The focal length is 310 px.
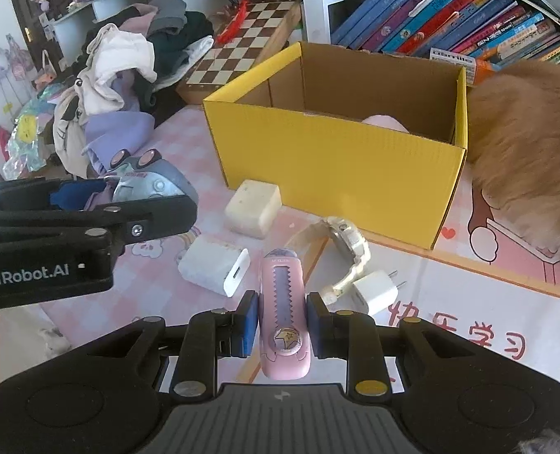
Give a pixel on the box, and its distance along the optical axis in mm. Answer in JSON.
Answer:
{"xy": [332, 166], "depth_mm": 257}

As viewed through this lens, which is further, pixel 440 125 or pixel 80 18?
pixel 80 18

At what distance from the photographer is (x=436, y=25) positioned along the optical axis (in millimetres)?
429

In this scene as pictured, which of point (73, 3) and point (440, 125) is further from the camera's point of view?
point (73, 3)

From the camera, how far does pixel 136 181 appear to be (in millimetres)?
138

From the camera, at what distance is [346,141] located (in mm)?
231

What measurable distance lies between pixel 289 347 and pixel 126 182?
111mm

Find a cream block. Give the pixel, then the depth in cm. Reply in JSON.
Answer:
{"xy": [253, 209], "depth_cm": 29.8}

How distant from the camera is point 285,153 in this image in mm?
273

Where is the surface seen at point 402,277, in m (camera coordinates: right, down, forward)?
(0.110, 0.045, 0.258)

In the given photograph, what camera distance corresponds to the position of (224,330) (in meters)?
0.10

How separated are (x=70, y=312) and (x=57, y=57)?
207.0 cm

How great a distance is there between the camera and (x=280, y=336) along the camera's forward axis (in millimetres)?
121

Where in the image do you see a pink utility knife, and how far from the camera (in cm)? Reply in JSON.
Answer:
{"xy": [284, 314], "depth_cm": 12.8}

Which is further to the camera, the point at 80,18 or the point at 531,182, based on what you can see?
the point at 80,18

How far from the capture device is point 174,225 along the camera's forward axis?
12.9cm

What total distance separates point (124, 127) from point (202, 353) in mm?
462

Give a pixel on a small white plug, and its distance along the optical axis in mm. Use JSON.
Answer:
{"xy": [375, 292], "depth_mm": 226}

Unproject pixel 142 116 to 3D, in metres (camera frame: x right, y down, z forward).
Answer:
(-0.218, -0.175, 0.433)

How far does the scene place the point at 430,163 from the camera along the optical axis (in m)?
0.20

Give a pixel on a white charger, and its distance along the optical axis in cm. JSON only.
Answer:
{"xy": [214, 267], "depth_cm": 25.8}

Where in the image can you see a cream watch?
(342, 250)

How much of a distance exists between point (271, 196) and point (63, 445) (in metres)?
0.28
